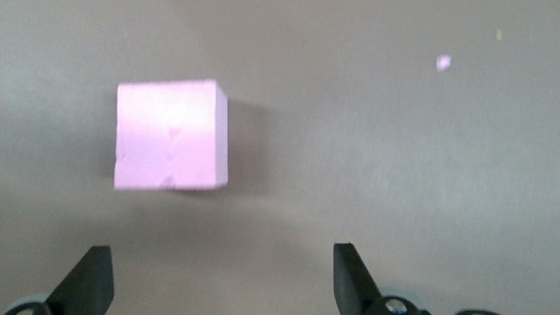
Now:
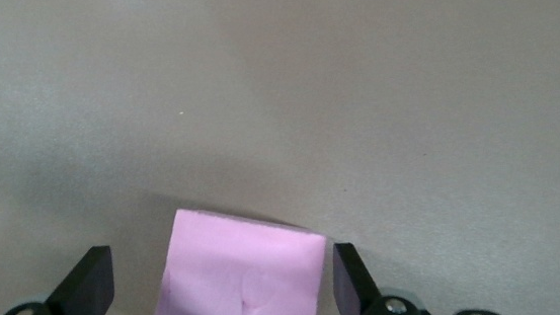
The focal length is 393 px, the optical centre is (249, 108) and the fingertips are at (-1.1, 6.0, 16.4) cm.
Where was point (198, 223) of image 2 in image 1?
[133, 91]
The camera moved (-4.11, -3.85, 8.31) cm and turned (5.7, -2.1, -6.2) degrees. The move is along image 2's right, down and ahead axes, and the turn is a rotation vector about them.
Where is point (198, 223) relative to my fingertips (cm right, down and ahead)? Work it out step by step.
Same point in image 1: (133, 91)
Lens distortion: small
Without the rotation = (133, 91) rotated by (-5.7, 2.1, 6.2) degrees = (149, 119)
Disparity in y = 119 - 223 = -104 px
Pixels from centre = 119 - 108 = 11 px
Depth = (focal length * move down - pixels from centre * move ahead) / disparity = (393 * (-3.85) - 11 * 8.31) / (-104) = (-1513.05 - 91.41) / (-104) = -1604.46 / (-104) = 15.4 cm
Right of the camera = (x - centre x) * depth / focal length = (198 - 249) * 15.4 / 393 = -2.0 cm
Down from the camera = (y - centre y) * depth / focal length = (223 - 108) * 15.4 / 393 = 4.5 cm
Offset = (right, down, depth) - fingertips = (-2.0, 4.5, 15.4) - (-1.1, 6.0, 16.4) = (-0.9, -1.5, -1.0) cm
Is that point where the fingertips would close? maybe
